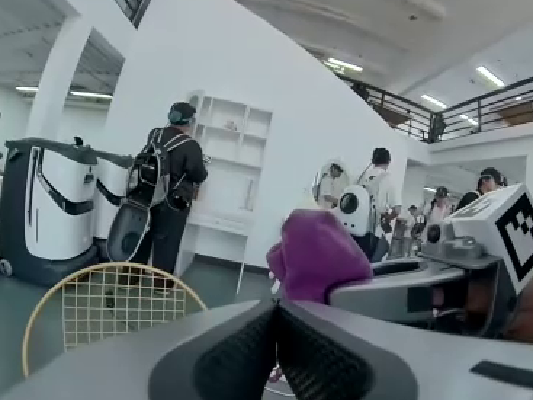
Question: width check, the purple cloth seen at 317,256 vs 4.4 cm: is it wider
(yes/no)
Answer: yes

Question: The purple cloth seen at 317,256 is how far from the camera in cm? Round it.
Answer: approximately 16 cm

